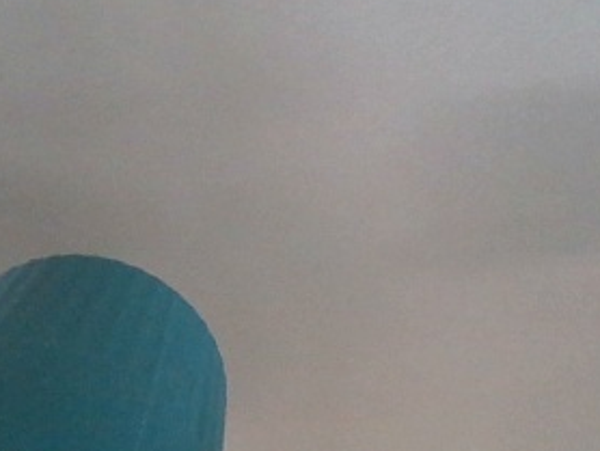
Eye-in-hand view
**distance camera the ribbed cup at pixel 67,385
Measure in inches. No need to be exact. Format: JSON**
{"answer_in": 6}

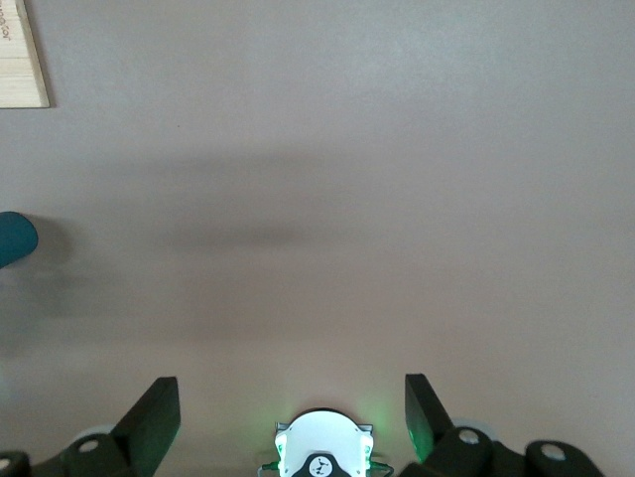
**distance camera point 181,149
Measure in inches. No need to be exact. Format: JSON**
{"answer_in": 22}

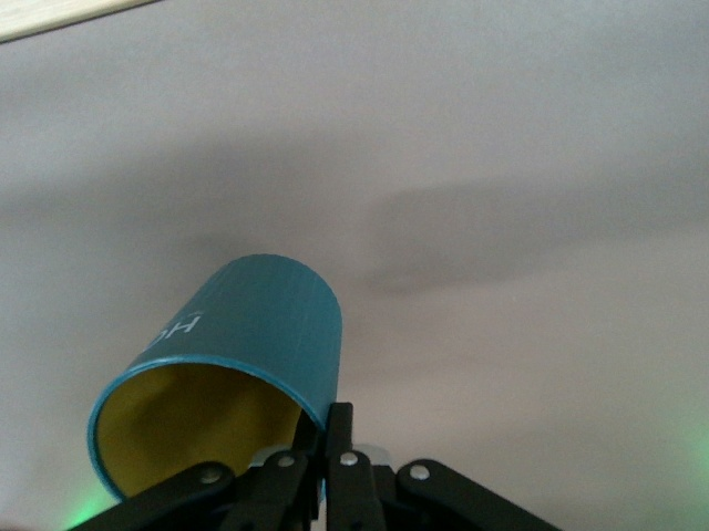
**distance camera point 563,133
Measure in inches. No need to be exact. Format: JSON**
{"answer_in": 12}

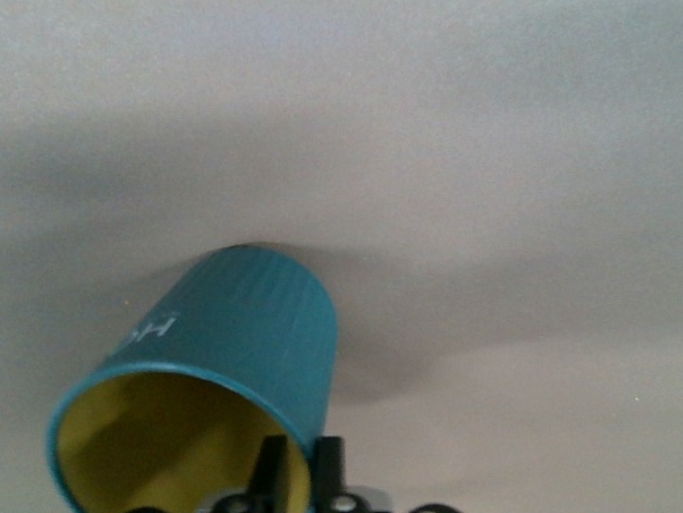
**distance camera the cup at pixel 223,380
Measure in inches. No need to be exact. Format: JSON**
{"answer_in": 5}

